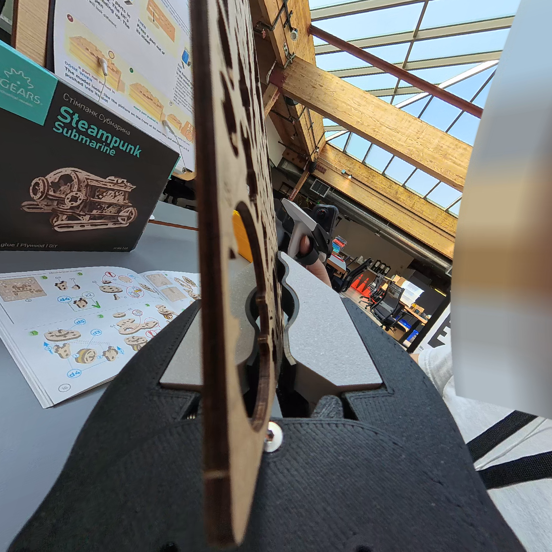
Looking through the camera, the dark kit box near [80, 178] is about 24.5 cm away.
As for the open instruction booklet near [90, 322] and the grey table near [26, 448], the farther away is the open instruction booklet.
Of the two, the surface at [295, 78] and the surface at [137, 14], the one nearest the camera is the surface at [137, 14].
